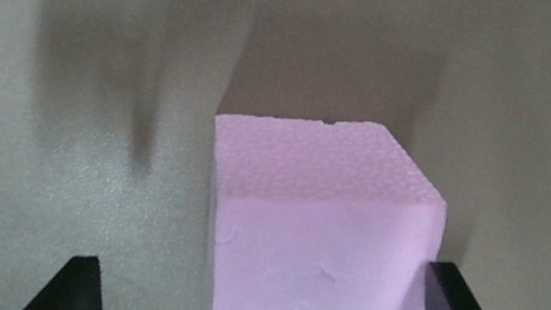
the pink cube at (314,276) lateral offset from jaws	right by 1.5cm
